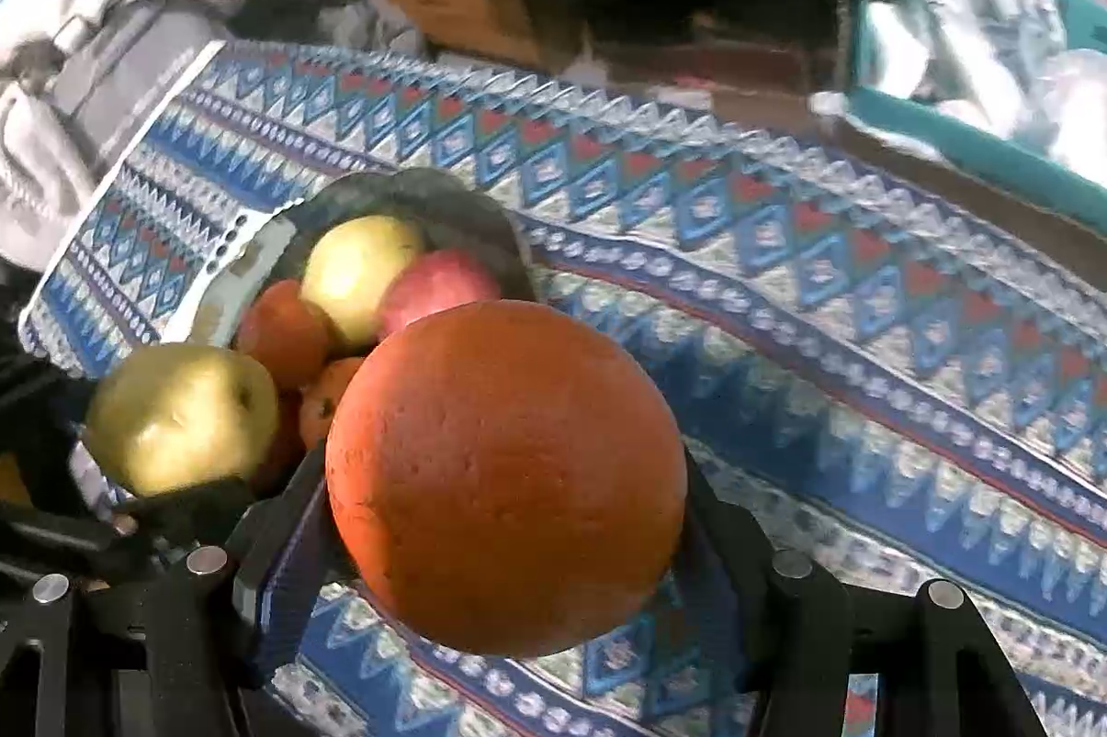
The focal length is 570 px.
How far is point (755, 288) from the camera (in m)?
0.26
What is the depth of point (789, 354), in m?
0.24
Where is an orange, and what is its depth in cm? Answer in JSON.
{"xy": [321, 400], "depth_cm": 26.2}
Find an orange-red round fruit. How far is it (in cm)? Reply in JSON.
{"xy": [504, 466], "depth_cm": 7.7}
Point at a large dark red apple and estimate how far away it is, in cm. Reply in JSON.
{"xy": [443, 280], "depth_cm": 24.7}
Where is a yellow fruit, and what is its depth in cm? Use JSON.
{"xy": [183, 417], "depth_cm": 15.9}
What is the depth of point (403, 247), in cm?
30.0
